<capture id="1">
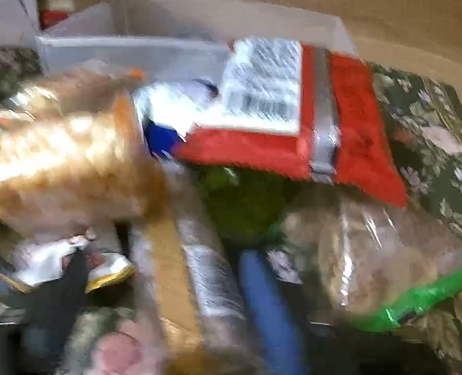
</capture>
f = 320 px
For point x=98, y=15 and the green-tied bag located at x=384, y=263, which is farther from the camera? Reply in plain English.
Point x=98, y=15, I'd say.
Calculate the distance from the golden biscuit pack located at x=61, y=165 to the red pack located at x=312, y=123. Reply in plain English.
Looks like 9.6 centimeters.
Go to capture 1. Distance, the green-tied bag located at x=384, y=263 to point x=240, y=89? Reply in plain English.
The distance is about 9.3 centimeters.
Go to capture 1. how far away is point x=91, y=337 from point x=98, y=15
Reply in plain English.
About 30.0 centimeters.
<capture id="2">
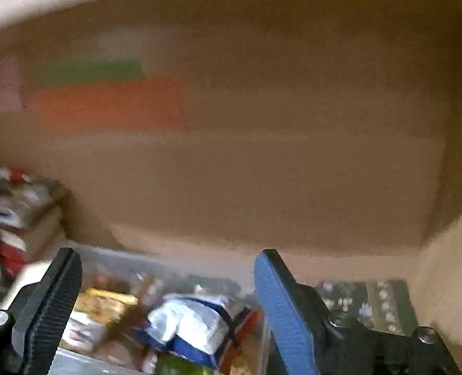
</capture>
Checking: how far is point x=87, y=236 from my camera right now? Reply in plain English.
Point x=87, y=236 sits about 45.7 centimeters away.
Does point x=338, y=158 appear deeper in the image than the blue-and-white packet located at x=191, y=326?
Yep
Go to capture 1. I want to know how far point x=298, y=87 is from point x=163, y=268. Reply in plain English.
Around 9.3 centimeters, point to point.
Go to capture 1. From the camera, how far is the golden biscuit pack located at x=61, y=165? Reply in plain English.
Estimated at 10.8 centimeters.
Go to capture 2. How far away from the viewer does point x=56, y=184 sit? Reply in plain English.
The depth is 41.9 centimeters.
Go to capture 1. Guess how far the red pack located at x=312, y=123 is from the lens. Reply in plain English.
Depth: 11.8 centimeters.
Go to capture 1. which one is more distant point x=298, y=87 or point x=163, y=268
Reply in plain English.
Point x=298, y=87 sits farther back.
